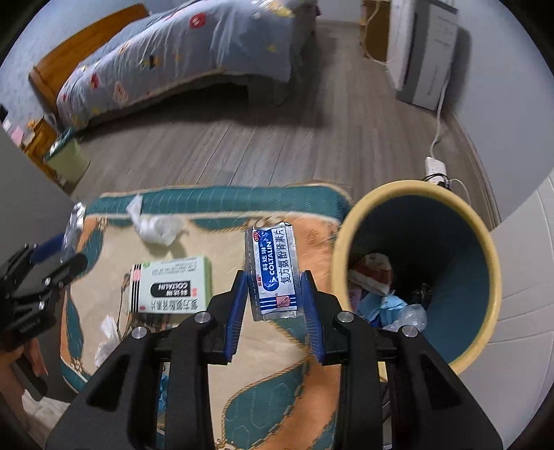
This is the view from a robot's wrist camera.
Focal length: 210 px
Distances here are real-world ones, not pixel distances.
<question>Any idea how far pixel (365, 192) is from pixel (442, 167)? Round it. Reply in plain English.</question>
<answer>Pixel (442, 167) lies at a distance from pixel (365, 192) of about 32cm.</answer>
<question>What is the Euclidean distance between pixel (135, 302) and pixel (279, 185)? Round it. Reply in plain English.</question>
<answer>As the crow flies, pixel (135, 302) to pixel (279, 185) is 46cm.</answer>
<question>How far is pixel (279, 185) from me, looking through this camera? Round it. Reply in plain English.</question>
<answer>The camera is separated from pixel (279, 185) by 59cm.</answer>
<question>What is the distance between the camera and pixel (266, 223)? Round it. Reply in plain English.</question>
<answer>Along the camera's viewing axis, pixel (266, 223) is 26cm out.</answer>
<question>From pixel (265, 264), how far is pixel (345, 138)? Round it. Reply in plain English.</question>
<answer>The 3D distance between pixel (265, 264) and pixel (345, 138) comes to 66cm.</answer>
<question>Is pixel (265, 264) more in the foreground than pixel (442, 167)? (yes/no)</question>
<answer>Yes</answer>
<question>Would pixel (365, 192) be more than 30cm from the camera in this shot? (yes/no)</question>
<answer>Yes</answer>
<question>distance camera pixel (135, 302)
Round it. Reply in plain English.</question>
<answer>Pixel (135, 302) lies at roughly 23cm from the camera.</answer>
